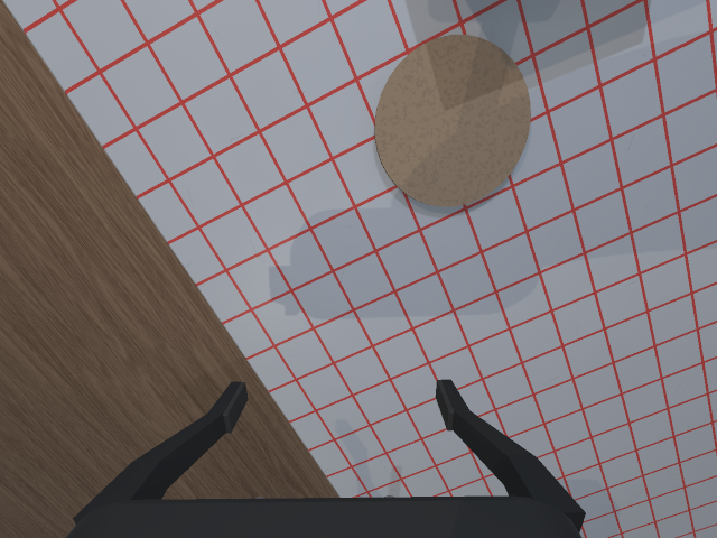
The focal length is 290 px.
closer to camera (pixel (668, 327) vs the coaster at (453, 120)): The coaster at (453, 120).
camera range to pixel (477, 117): 167 millimetres.
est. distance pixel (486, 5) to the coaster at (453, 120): 59 millimetres.
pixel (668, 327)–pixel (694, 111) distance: 146 millimetres.
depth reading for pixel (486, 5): 156 millimetres.
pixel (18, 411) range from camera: 1107 millimetres.
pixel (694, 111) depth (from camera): 173 millimetres.
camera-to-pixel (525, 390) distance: 225 millimetres.
